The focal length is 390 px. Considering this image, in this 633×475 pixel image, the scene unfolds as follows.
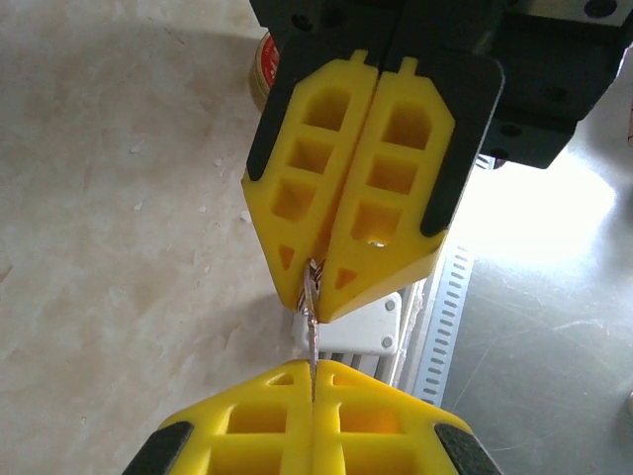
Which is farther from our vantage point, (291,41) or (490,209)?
(490,209)

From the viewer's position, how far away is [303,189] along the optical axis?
3.92 inches

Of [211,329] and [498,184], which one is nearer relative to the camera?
[211,329]

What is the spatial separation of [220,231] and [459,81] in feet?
0.99

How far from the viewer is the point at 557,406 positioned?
47.4 centimetres

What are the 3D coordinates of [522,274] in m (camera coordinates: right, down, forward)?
(0.264, 0.042, 0.480)

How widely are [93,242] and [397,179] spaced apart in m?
0.31

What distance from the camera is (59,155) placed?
0.32m

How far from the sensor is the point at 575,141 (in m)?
0.54

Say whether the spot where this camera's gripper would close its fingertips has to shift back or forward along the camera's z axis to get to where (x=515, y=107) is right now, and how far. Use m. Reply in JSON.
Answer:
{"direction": "forward", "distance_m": 0.023}

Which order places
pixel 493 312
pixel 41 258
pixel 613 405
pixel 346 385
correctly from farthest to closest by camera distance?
1. pixel 613 405
2. pixel 493 312
3. pixel 41 258
4. pixel 346 385

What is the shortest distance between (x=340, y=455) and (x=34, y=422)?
1.119 feet

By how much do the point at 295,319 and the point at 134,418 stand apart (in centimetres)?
15.7

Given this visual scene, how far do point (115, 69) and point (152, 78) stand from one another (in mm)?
32

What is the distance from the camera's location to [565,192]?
0.52 m

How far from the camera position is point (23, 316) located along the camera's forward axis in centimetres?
30.1

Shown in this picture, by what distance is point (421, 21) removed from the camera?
0.285 ft

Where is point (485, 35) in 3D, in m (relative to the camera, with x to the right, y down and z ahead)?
(0.038, -0.044, 0.083)

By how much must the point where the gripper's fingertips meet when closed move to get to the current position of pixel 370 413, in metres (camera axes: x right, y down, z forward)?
(0.010, -0.002, -0.022)

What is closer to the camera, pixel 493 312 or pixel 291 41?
pixel 291 41

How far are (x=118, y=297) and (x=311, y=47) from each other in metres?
0.30

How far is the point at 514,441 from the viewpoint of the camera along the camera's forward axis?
0.45m

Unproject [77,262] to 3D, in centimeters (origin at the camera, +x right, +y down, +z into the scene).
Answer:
(-19.2, 1.8, 31.8)

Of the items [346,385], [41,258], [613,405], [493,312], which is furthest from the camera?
[613,405]

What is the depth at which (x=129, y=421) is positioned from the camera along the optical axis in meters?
0.32

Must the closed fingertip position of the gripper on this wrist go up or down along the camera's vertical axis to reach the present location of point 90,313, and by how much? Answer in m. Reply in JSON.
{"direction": "down", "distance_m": 0.025}

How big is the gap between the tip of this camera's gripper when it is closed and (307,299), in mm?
20
